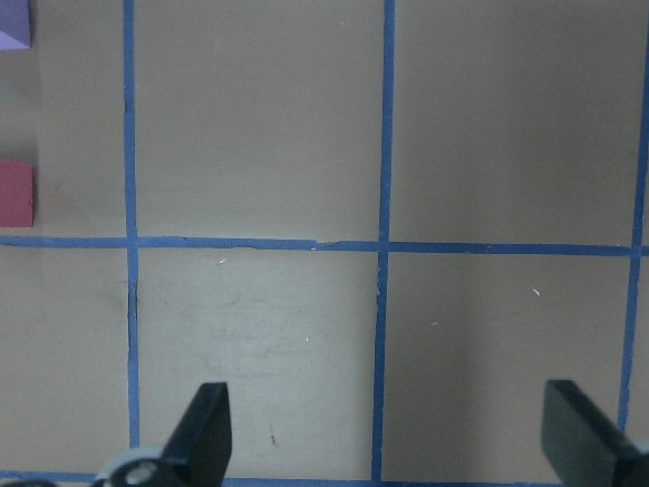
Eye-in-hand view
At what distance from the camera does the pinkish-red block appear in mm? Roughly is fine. 459
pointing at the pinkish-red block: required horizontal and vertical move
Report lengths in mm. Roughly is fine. left 321, up 52
